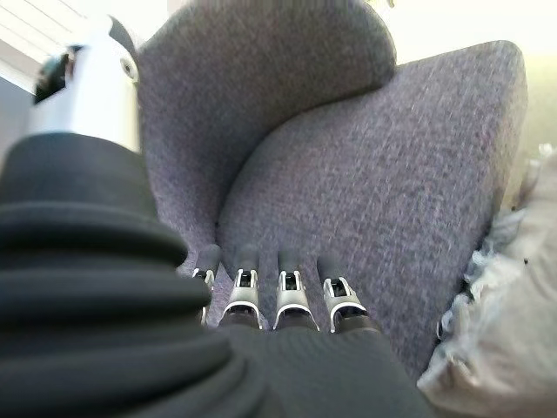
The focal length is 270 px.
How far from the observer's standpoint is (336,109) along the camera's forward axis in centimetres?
60.5

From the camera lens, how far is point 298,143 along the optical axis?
63.8 cm

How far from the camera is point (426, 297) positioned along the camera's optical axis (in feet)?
1.095

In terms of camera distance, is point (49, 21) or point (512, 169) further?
point (49, 21)

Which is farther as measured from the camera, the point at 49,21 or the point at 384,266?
the point at 49,21

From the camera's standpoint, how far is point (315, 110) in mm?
661

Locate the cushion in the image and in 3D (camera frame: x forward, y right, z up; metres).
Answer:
[509, 332], at (0.308, 0.277, -0.154)

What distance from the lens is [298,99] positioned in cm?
67.3

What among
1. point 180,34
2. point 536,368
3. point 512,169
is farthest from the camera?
point 180,34

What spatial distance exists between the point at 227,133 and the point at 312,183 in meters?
0.339

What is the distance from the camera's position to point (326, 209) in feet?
1.557

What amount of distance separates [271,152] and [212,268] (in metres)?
0.607

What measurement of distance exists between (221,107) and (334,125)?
1.038 feet

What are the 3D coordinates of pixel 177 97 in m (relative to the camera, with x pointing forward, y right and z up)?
(0.713, -0.212, 0.248)

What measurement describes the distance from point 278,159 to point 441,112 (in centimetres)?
33.4

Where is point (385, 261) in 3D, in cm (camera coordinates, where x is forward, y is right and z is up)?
(37.2, 17.1, -9.3)

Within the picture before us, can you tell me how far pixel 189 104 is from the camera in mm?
721

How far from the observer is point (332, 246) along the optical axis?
43.0cm
